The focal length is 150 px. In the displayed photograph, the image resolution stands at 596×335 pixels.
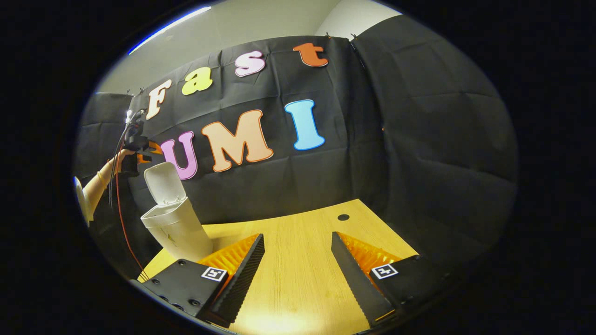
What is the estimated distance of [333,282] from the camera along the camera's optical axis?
328 mm

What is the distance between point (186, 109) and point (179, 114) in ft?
0.219

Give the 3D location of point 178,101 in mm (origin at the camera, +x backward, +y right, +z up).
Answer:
(-654, -772, 605)

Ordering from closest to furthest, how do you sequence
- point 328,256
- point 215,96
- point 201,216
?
1. point 328,256
2. point 215,96
3. point 201,216

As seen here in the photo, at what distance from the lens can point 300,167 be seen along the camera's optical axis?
82.7cm

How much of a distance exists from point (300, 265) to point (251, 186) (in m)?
0.555

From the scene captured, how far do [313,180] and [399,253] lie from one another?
24.01 inches

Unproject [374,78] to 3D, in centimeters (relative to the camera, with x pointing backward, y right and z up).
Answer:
(-67.3, 51.8, 75.5)

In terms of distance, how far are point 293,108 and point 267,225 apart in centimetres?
72.9

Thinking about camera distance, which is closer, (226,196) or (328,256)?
(328,256)

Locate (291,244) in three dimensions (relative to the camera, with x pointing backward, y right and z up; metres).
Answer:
(-0.567, -0.010, -0.281)

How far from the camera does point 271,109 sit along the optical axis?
75.4cm

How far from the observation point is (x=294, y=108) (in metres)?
0.761

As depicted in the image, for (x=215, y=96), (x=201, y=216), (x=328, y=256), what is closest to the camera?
(x=328, y=256)

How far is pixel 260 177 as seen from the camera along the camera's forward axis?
82.4cm

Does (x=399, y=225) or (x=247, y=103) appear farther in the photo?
(x=399, y=225)

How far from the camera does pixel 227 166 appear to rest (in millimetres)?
799

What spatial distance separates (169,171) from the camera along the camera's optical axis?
0.483 metres

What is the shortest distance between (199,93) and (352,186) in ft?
3.856

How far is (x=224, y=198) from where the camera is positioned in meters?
0.838

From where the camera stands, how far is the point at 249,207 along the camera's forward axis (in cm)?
85.8

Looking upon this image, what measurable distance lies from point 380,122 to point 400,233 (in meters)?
0.877
